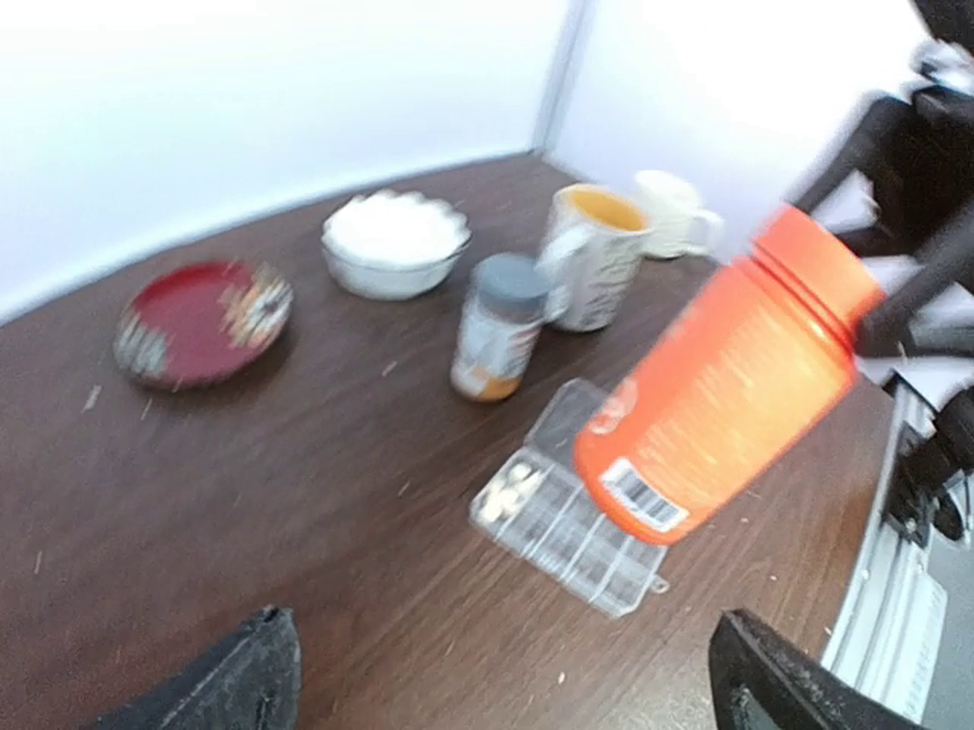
<question>Suppose a lens blur is added that grows stronger with distance from the camera. Which of the grey cap near (512, 288) or the orange bottle near (755, 361) would be more blurred?</question>
<answer>the grey cap</answer>
<question>If the true camera distance of the orange bottle near (755, 361) were mistakenly recorded as the distance of the grey cap near (512, 288), would the recorded value for the grey cap near (512, 288) be too high or too low?</question>
<answer>too low</answer>
